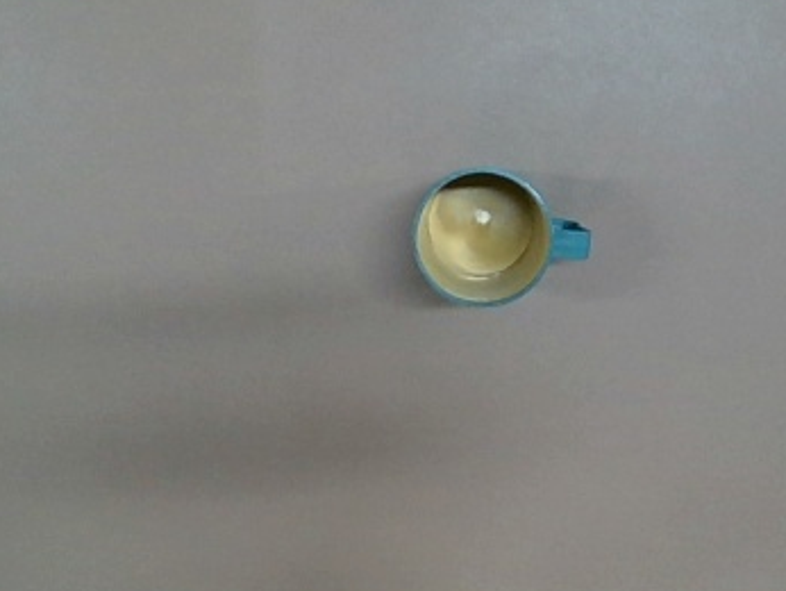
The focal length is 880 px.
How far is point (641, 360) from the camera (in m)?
0.627
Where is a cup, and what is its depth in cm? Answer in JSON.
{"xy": [487, 232], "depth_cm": 59.4}
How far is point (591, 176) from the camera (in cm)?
59.9
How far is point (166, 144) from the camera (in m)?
0.598
